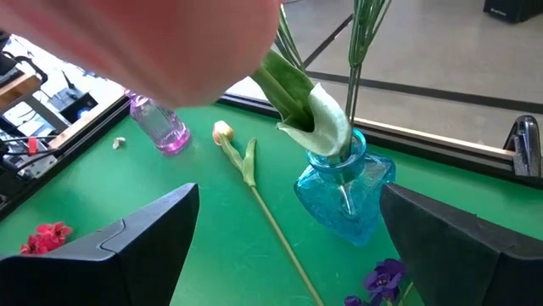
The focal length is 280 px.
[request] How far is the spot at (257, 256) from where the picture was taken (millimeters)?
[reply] ~313 millimeters.
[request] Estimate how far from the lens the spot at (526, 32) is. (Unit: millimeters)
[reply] ~1595 millimeters.
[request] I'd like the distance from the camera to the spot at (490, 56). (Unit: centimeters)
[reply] ~156.4 centimeters.
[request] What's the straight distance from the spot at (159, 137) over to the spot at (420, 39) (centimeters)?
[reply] ~202.7 centimeters.
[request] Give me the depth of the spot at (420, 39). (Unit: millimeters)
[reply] ~1898 millimeters.
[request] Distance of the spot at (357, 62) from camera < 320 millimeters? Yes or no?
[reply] Yes.
